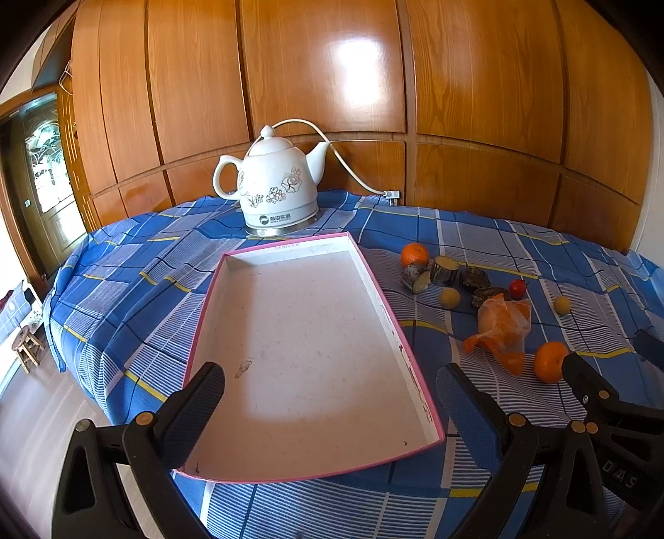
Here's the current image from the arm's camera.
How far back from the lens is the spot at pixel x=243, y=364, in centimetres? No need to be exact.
roughly 23 centimetres

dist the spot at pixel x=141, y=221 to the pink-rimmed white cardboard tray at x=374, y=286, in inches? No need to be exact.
roughly 31 inches

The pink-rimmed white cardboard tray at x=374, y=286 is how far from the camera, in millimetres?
roughly 262 millimetres

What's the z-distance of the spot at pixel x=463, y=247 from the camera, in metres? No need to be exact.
roughly 0.38 metres

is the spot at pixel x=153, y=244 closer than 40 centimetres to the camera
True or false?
false

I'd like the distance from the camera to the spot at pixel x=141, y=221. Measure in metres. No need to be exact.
roughly 0.65 metres

